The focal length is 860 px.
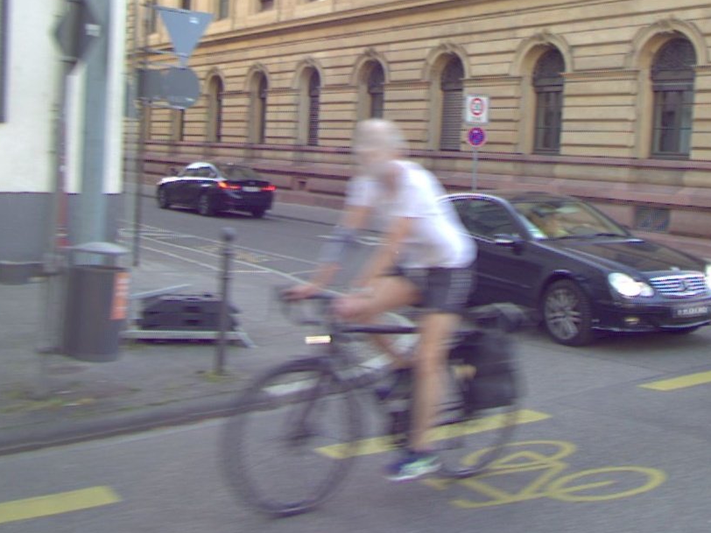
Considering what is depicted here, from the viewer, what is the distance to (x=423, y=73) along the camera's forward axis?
23420 mm

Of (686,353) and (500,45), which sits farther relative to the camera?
(500,45)

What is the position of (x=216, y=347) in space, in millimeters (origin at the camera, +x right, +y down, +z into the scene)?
(-1043, 581, 6470)

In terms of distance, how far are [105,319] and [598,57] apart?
1556 cm

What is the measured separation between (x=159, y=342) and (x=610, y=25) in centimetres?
1432

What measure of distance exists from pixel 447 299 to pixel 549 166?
15923mm

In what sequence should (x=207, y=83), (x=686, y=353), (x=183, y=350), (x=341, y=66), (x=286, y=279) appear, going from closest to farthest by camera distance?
(x=183, y=350)
(x=686, y=353)
(x=286, y=279)
(x=341, y=66)
(x=207, y=83)

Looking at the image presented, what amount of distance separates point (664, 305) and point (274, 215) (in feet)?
55.8

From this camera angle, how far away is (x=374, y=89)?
2578 cm

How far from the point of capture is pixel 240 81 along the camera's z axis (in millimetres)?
31045

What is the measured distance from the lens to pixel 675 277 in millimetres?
8295

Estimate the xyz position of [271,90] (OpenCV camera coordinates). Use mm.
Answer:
(-2894, -5853, 29416)

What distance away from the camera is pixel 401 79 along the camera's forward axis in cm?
2388

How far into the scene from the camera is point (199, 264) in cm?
1262

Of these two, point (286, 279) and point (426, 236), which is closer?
point (426, 236)

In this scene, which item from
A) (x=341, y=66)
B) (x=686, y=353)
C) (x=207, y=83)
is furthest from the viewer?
(x=207, y=83)

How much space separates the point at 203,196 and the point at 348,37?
22.5 ft

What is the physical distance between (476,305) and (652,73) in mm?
15390

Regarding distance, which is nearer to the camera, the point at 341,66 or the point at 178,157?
the point at 341,66

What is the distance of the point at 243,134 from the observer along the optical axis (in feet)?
103

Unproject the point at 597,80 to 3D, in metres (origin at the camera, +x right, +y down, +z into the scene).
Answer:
(5.30, -3.93, 18.82)

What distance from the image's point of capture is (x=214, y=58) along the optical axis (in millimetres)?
32595

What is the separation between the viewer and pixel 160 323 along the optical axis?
7.31 metres
